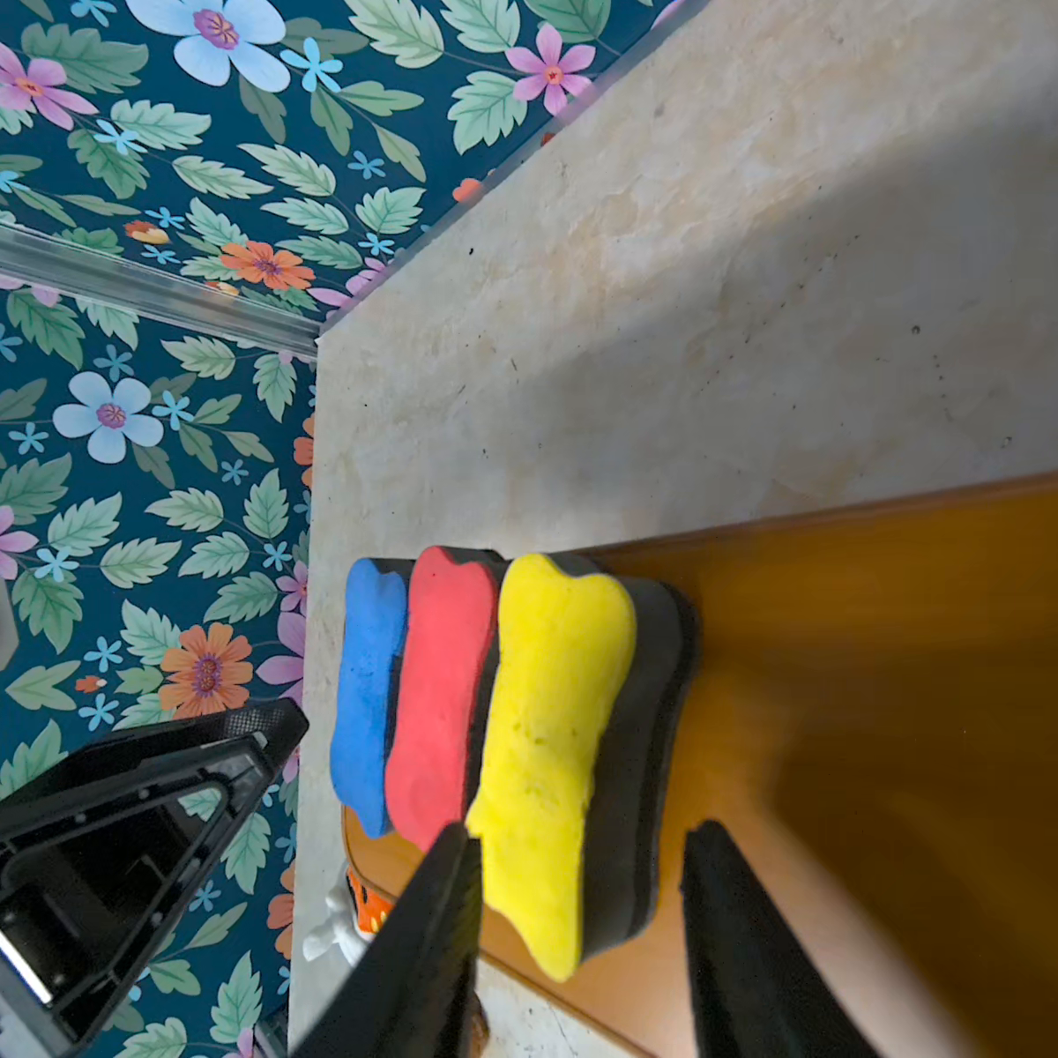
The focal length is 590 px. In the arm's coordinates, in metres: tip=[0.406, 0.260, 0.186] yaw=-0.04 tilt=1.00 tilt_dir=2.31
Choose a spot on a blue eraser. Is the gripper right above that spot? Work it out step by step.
Blue eraser: pixel (374, 626)
Going straight down, the gripper lands at: (638, 828)
Offset right in the image ≈ -0.089 m
Offset up in the image ≈ 0.033 m
Image right, in the arm's axes = (cos(yaw), sin(yaw)) = (cos(-0.04), sin(-0.04)) = (0.999, -0.040)
Image up, in the arm's axes = (-sin(yaw), cos(yaw)) = (0.040, 0.999)
Move = offset right × image right + offset up × image up = -0.089 × (0.999, -0.040) + 0.033 × (0.040, 0.999) = (-0.088, 0.037) m
Target = tip + move = (0.406, 0.260) + (-0.088, 0.037) = (0.318, 0.297) m
Distance to move = √((-0.088)² + 0.037²) = 0.095 m
Lined up (within 0.02 m)? 0.095 ≥ 0.02, so no
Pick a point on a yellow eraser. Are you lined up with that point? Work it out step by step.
Yellow eraser: pixel (568, 619)
Going straight down, the gripper lands at: (638, 828)
Offset right in the image ≈ -0.005 m
Offset up in the image ≈ 0.035 m
Image right, in the arm's axes = (cos(yaw), sin(yaw)) = (cos(-0.04), sin(-0.04)) = (0.999, -0.040)
Image up, in the arm's axes = (-sin(yaw), cos(yaw)) = (0.040, 0.999)
Move = offset right × image right + offset up × image up = -0.005 × (0.999, -0.040) + 0.035 × (0.040, 0.999) = (-0.004, 0.035) m
Target = tip + move = (0.406, 0.260) + (-0.004, 0.035) = (0.402, 0.295) m
Distance to move = √((-0.004)² + 0.035²) = 0.035 m
Lined up (within 0.02 m)? 0.035 ≥ 0.02, so no
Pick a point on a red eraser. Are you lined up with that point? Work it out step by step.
Red eraser: pixel (450, 589)
Going straight down, the gripper lands at: (638, 828)
Offset right in the image ≈ -0.047 m
Offset up in the image ≈ 0.042 m
Image right, in the arm's axes = (cos(yaw), sin(yaw)) = (cos(-0.04), sin(-0.04)) = (0.999, -0.040)
Image up, in the arm's axes = (-sin(yaw), cos(yaw)) = (0.040, 0.999)
Move = offset right × image right + offset up × image up = -0.047 × (0.999, -0.040) + 0.042 × (0.040, 0.999) = (-0.045, 0.044) m
Target = tip + move = (0.406, 0.260) + (-0.045, 0.044) = (0.361, 0.304) m
Distance to move = √((-0.045)² + 0.044²) = 0.063 m
Lined up (within 0.02 m)? 0.063 ≥ 0.02, so no
